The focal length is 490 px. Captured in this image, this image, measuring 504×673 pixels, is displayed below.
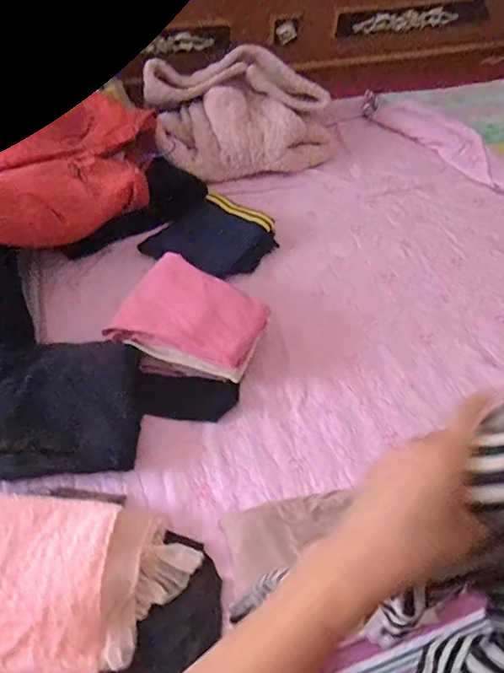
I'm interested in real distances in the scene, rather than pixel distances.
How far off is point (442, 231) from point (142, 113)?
2.914 ft

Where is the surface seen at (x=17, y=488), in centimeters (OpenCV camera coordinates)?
(-42.5, 27.5, 88.5)

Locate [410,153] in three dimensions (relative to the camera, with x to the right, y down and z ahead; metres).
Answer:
(0.500, -0.580, 1.546)

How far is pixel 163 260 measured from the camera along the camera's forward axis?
1.071 m

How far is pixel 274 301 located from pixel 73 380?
483 mm

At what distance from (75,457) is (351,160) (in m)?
1.192

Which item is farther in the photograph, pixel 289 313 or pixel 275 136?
pixel 275 136

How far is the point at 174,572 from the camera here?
77.4 centimetres

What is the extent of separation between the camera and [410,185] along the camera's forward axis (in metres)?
1.440

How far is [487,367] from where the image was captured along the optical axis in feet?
3.435

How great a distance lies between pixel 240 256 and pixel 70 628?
0.843 m

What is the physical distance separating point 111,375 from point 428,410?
0.643 metres

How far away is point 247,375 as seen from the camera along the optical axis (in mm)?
1026

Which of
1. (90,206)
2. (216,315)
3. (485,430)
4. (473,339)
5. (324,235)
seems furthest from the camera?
(324,235)

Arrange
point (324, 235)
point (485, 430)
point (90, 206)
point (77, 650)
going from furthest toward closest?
point (324, 235) > point (90, 206) > point (77, 650) > point (485, 430)

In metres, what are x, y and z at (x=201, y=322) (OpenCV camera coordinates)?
(-0.100, -0.027, 0.961)

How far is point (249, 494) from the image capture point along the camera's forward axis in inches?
34.43

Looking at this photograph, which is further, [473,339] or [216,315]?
[473,339]

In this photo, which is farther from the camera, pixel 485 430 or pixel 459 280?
pixel 459 280

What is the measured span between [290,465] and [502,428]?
25.27 inches

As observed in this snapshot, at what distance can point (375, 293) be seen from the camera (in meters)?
1.181

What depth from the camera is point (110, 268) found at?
1.263m

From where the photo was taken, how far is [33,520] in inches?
31.02
